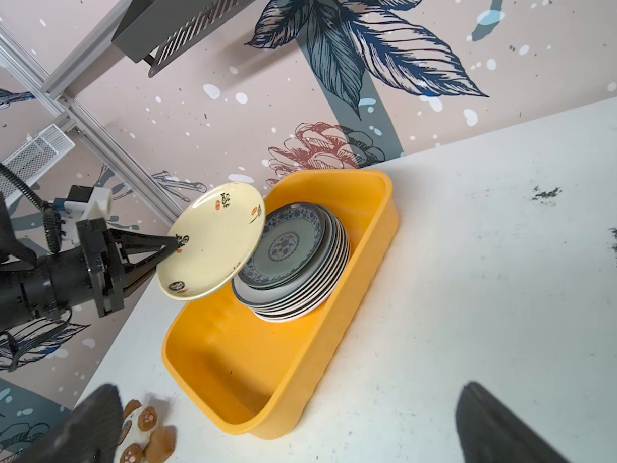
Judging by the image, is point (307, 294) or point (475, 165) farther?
point (475, 165)

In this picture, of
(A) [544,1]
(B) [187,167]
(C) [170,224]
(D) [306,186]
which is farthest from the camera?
(C) [170,224]

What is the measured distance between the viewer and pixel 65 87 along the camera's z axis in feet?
2.15

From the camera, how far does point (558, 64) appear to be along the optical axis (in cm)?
45.1

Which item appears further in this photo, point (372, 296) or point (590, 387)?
point (372, 296)

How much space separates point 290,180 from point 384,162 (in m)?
0.17

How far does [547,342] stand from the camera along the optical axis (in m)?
0.32

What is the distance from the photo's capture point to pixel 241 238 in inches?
15.26

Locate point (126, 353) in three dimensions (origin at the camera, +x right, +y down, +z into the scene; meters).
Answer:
(-0.355, 0.220, 0.657)

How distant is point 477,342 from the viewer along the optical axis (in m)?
0.35

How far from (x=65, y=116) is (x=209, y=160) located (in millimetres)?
329

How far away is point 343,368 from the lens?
0.41 meters

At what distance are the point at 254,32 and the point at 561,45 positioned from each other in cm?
42.7

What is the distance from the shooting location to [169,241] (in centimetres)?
41.8

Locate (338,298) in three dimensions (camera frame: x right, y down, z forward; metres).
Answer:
(0.031, 0.068, 0.385)

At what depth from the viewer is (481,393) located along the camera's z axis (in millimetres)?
92

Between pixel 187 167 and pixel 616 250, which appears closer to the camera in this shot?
pixel 616 250

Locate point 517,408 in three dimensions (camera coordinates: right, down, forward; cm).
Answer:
(17.2, 13.6, 30.3)

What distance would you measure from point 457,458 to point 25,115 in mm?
908

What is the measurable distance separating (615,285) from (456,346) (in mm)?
145

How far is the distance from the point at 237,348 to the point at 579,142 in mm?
515

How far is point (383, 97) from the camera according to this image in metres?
0.55

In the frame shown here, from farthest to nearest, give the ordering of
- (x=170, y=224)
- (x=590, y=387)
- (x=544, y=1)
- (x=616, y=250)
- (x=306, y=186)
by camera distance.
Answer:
(x=170, y=224) → (x=306, y=186) → (x=544, y=1) → (x=616, y=250) → (x=590, y=387)
